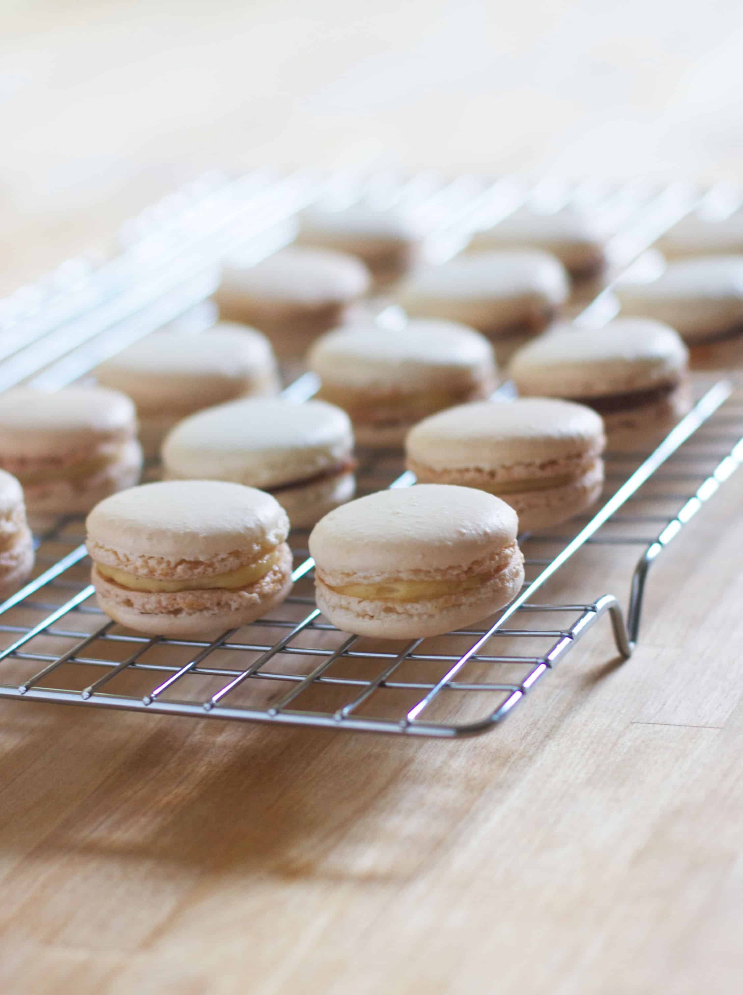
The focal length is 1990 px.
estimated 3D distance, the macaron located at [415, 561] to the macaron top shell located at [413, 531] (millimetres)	7
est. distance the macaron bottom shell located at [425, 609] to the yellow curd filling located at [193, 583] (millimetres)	51
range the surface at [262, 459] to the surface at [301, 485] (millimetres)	13
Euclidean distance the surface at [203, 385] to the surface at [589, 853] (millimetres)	217
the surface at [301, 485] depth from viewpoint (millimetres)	493
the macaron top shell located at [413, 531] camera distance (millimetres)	419
